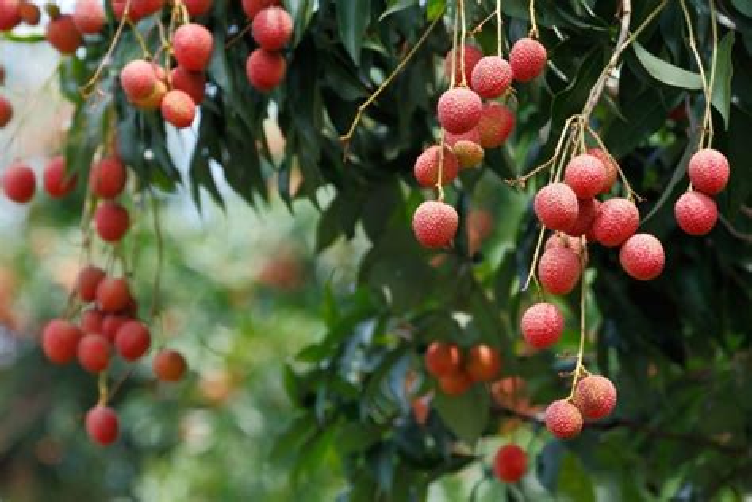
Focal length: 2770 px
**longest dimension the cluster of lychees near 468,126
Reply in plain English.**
0.15 meters or so.

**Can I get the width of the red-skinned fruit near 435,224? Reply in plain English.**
I'd put it at 0.03 meters.

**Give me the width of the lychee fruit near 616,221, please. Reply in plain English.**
0.03 meters, roughly.

